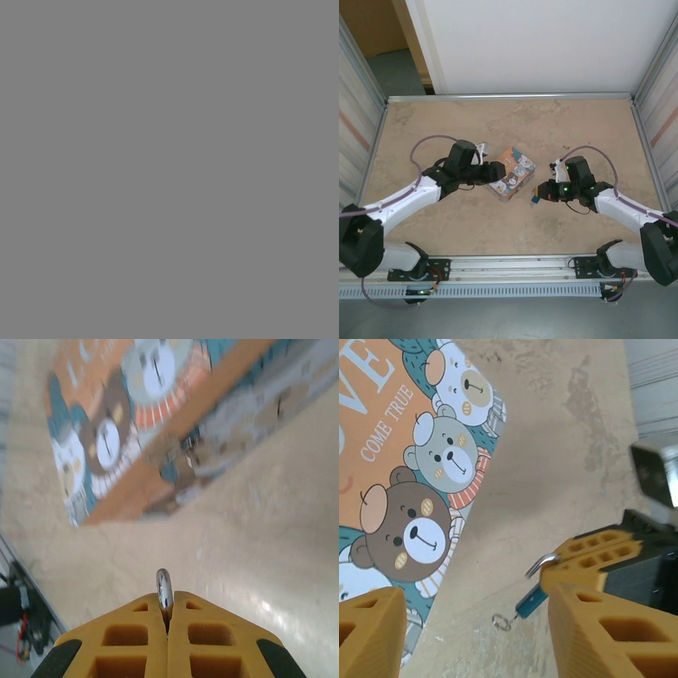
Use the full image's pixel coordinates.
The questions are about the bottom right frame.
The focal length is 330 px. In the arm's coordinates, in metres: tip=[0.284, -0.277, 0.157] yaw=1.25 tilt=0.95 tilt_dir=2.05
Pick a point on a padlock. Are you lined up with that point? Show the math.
Padlock: pixel (530, 598)
Where the gripper would land if lowered straight down: (363, 575)
Error right in the image ≈ 0.120 m
Error up in the image ≈ -0.024 m
Image right, in the arm's axes = (cos(yaw), sin(yaw)) = (cos(1.25), sin(1.25)) = (0.315, 0.949)
Image up, in the arm's axes = (-sin(yaw), cos(yaw)) = (-0.949, 0.315)
Move = error right × image right + error up × image up = 0.120 × (0.315, 0.949) + (-0.024) × (-0.949, 0.315) = (0.061, 0.106) m
Target = tip + move = (0.284, -0.277) + (0.061, 0.106) = (0.345, -0.171) m
Length of the move = √(0.061² + 0.106²) = 0.122 m
Lined up (within 0.02 m)? 0.122 ≥ 0.02, so no
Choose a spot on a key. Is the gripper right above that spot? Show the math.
Key: pixel (502, 619)
Where the gripper would land if lowered straight down: (363, 575)
Error right in the image ≈ 0.177 m
Error up in the image ≈ -0.060 m
Image right, in the arm's axes = (cos(yaw), sin(yaw)) = (cos(1.25), sin(1.25)) = (0.315, 0.949)
Image up, in the arm's axes = (-sin(yaw), cos(yaw)) = (-0.949, 0.315)
Move = error right × image right + error up × image up = 0.177 × (0.315, 0.949) + (-0.060) × (-0.949, 0.315) = (0.113, 0.149) m
Target = tip + move = (0.284, -0.277) + (0.113, 0.149) = (0.397, -0.128) m
Length of the move = √(0.113² + 0.149²) = 0.187 m
Lined up (within 0.02 m)? 0.187 ≥ 0.02, so no
